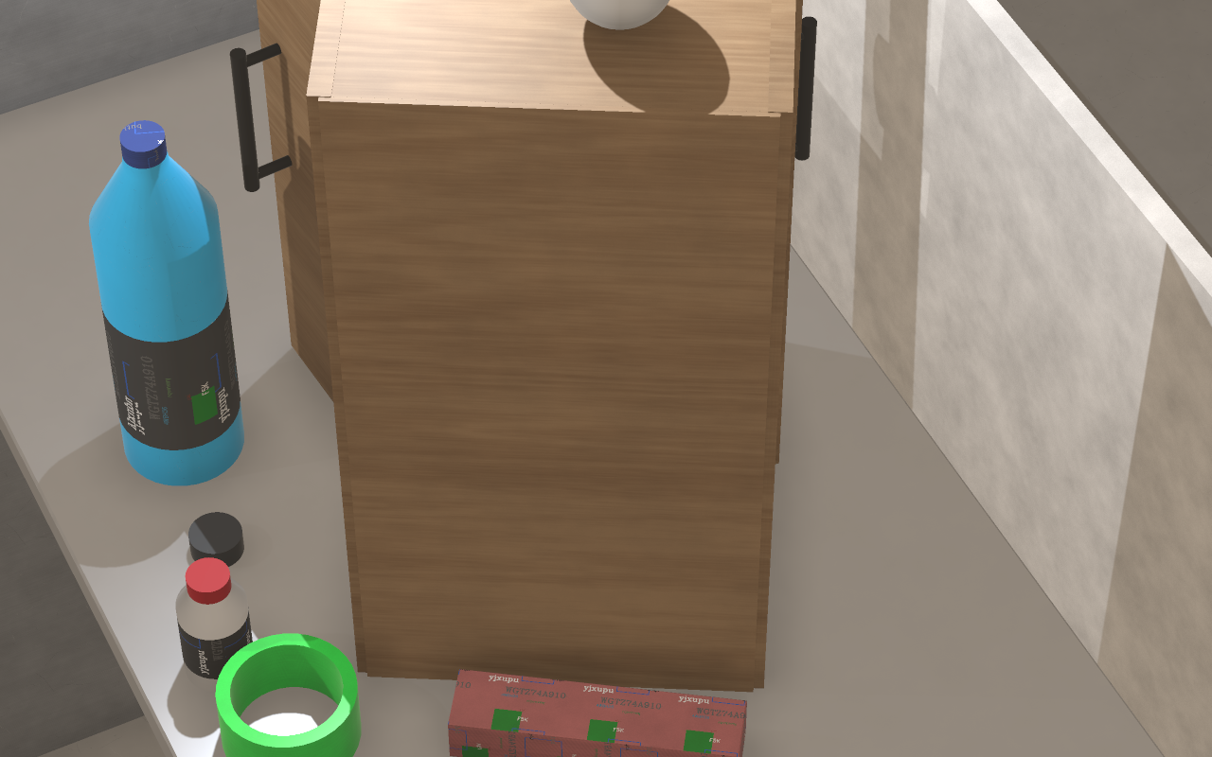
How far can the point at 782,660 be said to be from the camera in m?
2.504

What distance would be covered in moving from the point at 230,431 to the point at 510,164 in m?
0.556

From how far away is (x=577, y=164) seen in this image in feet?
6.923

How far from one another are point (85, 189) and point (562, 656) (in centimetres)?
60.9

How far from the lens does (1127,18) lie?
4143 mm

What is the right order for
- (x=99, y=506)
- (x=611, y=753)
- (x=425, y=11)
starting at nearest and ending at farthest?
1. (x=425, y=11)
2. (x=611, y=753)
3. (x=99, y=506)

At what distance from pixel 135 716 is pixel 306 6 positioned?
1298mm

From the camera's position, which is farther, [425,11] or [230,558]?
[230,558]

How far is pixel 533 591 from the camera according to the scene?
2.415 meters

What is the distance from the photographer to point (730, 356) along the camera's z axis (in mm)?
2229

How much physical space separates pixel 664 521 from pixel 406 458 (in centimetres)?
17.4

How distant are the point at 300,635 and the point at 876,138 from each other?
74.1 cm

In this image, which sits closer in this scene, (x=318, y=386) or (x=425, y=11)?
(x=425, y=11)

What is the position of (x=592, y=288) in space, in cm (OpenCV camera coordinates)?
(-0.8, -5.5, 218.9)

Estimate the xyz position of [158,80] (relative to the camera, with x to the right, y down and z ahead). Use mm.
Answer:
(-357, -238, 2889)

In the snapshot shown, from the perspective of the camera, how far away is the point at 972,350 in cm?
290.5

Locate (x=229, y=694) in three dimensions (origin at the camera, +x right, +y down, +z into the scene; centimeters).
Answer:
(-25.3, 21.2, 242.6)

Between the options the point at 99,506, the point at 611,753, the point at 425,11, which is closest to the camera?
the point at 425,11

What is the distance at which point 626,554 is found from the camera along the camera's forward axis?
2.380 m

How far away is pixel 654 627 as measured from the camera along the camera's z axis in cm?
243.7

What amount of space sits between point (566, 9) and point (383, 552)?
1.439 ft

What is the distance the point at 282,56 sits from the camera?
243.5 cm

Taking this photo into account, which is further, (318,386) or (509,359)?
(318,386)
